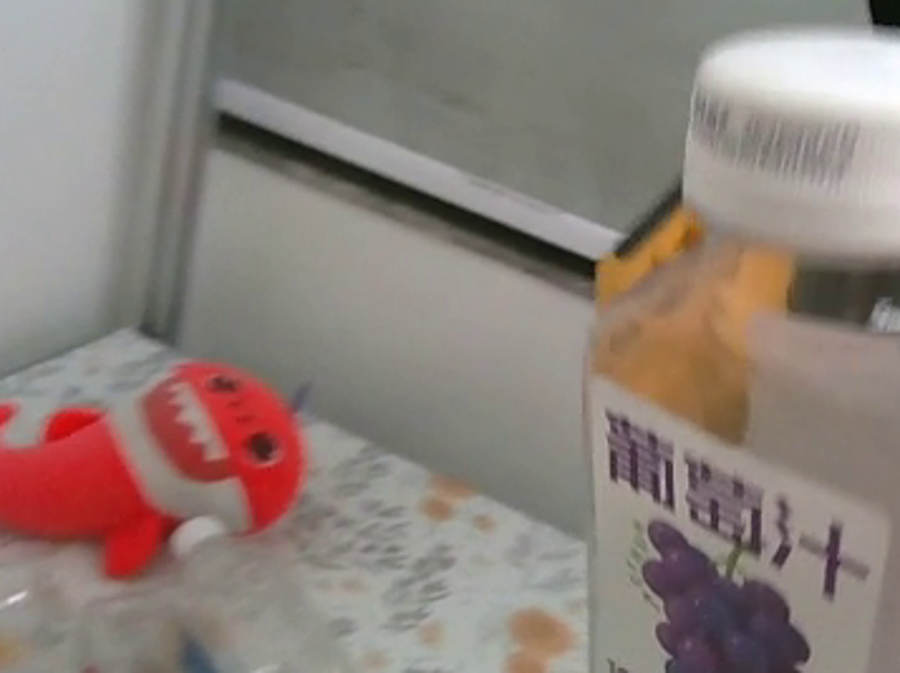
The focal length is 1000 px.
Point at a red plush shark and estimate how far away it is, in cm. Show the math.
Location: (134, 462)
Endpoints: (98, 411), (135, 576)
Size in pixels = √((135 − 98)² + (576 − 411)²) = 169 px
True size ≈ 10.6 cm
Depth = focal length × true size ÷ size in pixels = 1000 × 10.6 ÷ 169 = 62.7 cm
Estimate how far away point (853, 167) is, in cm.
11.2
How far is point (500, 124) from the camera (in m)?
0.818
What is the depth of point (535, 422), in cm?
91.8
